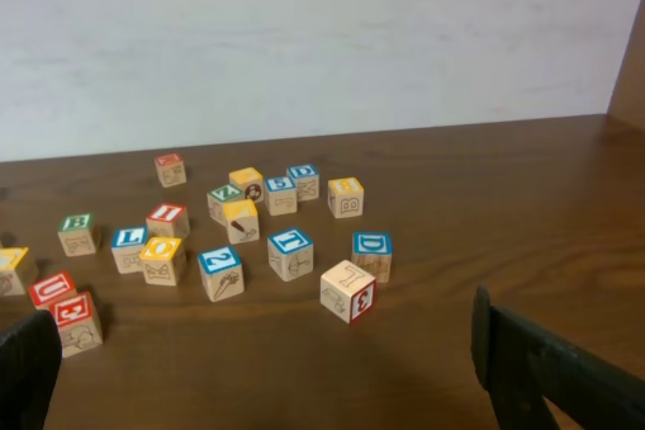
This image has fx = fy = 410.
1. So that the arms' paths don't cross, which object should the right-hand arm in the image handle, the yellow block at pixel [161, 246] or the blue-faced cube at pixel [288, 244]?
the blue-faced cube
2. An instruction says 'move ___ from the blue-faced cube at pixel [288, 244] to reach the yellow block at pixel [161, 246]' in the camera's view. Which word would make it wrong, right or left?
right
